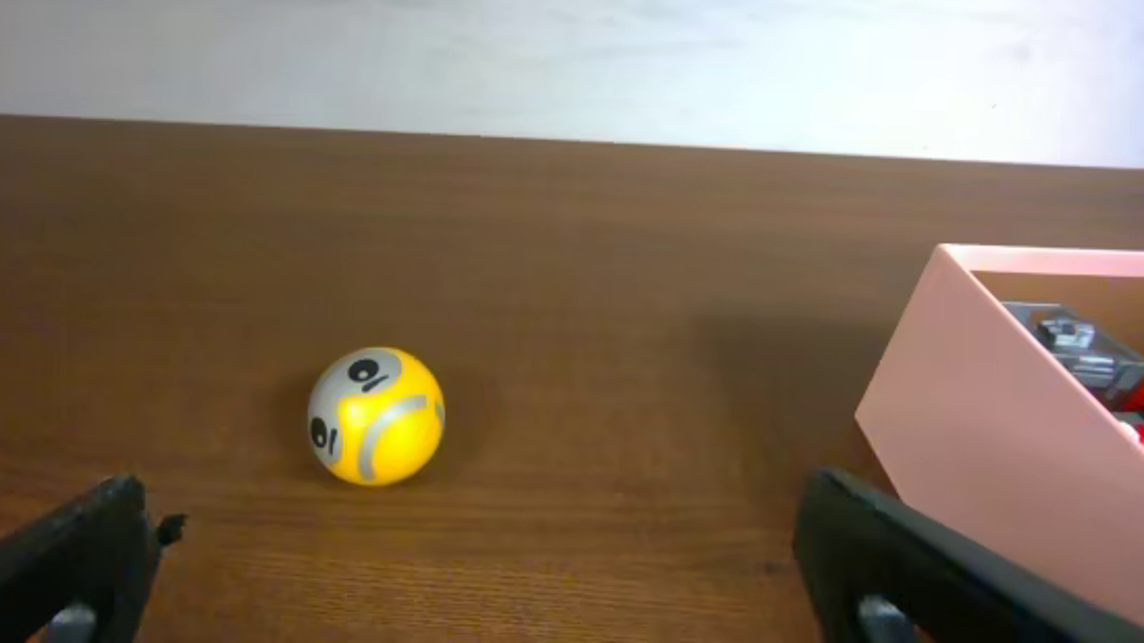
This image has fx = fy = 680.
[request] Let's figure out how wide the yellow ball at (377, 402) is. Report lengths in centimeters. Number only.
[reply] 5.6
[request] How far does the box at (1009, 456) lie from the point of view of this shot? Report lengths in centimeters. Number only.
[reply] 23.7
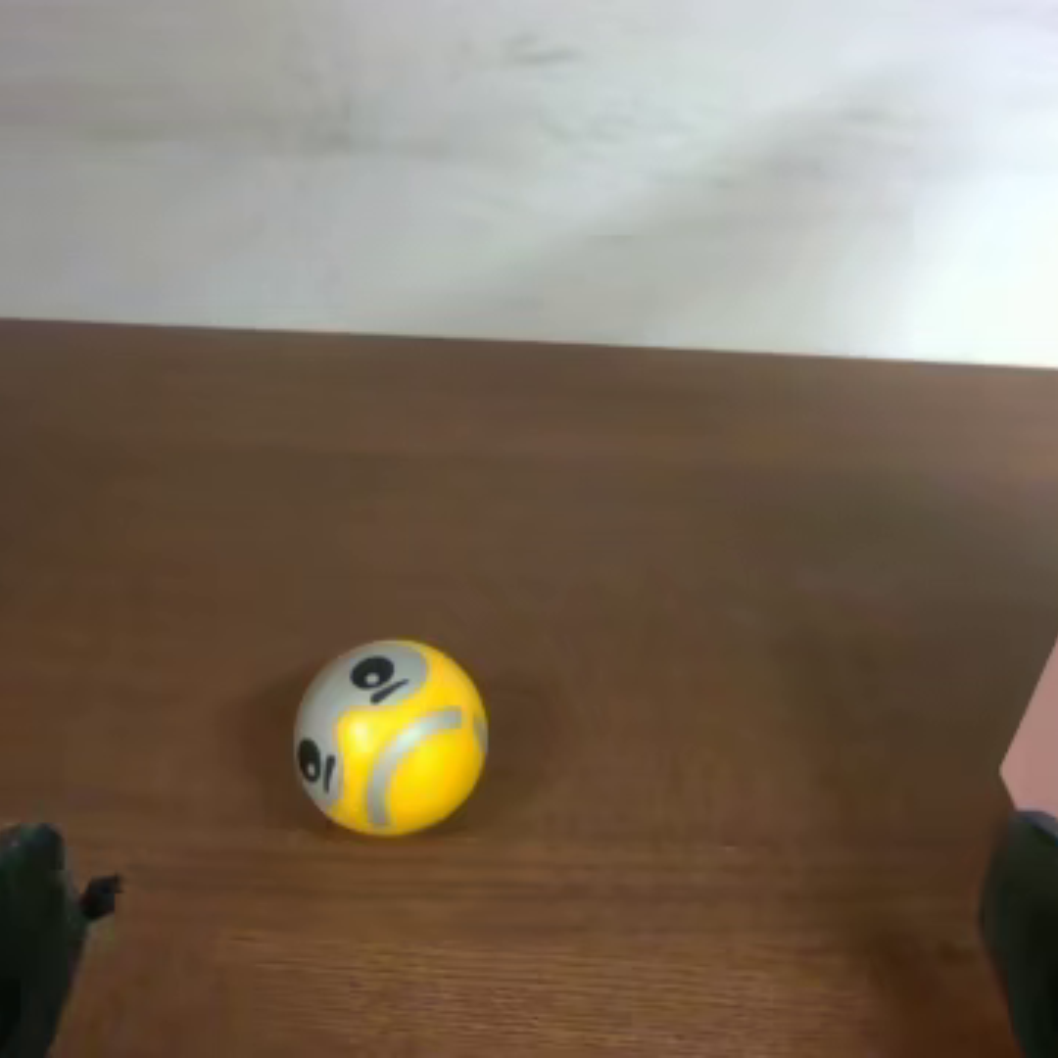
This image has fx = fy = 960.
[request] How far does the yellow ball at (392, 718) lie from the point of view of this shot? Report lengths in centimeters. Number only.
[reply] 27.4
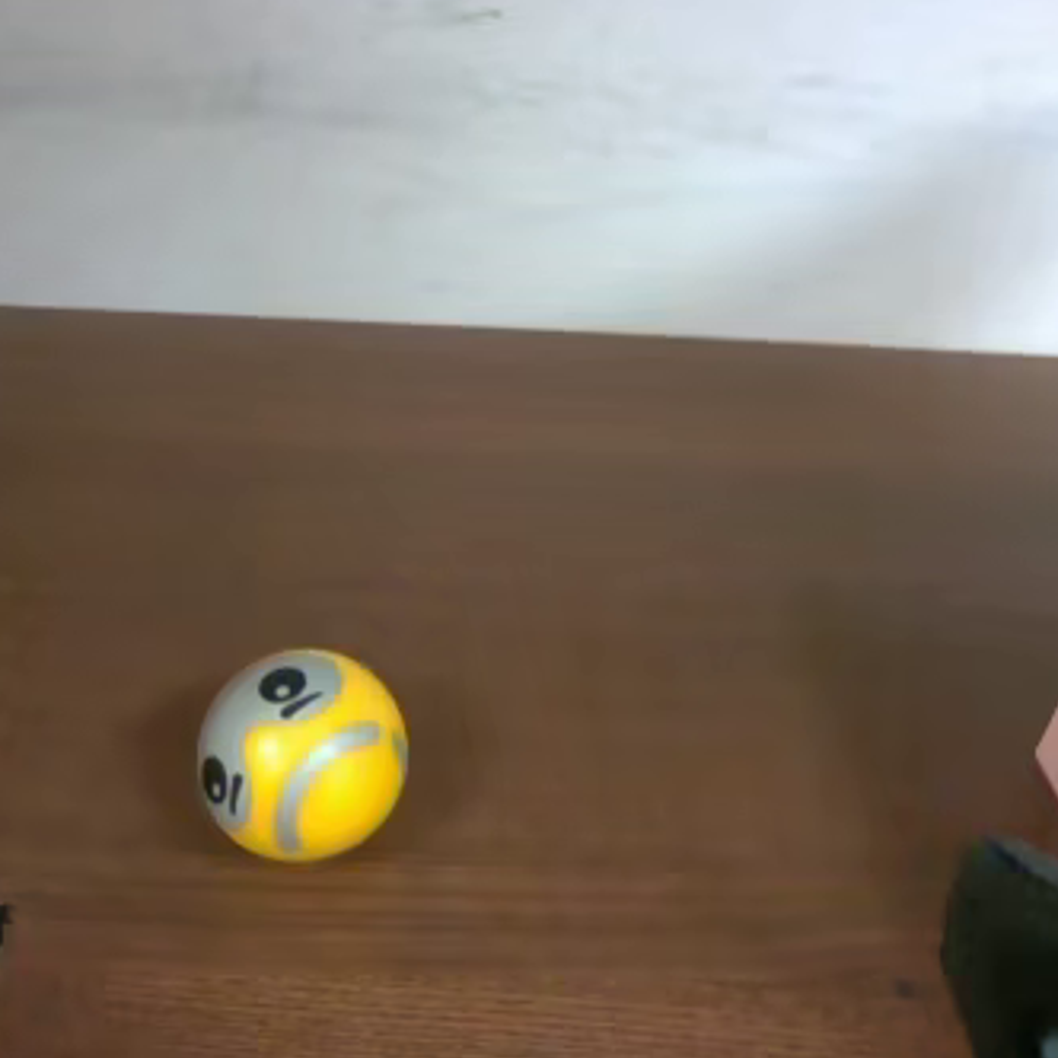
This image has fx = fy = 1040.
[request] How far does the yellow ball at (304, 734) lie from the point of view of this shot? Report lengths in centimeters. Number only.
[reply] 27.4
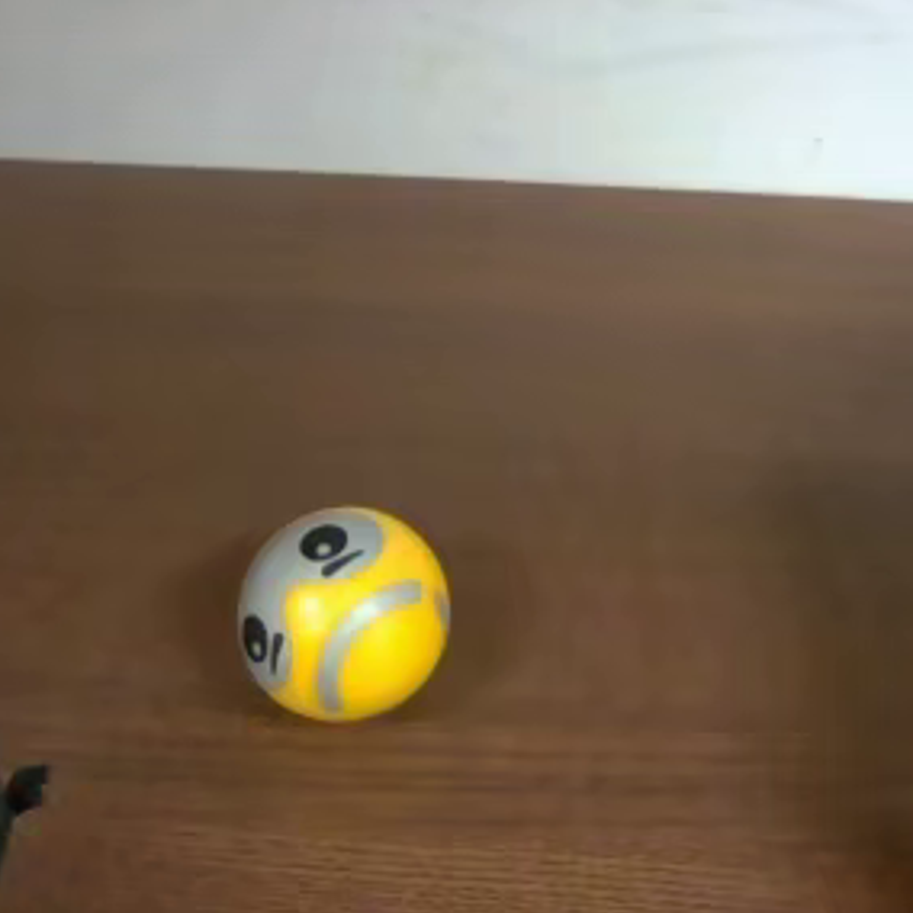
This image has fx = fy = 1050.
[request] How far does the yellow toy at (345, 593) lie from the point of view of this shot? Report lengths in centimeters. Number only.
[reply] 27.4
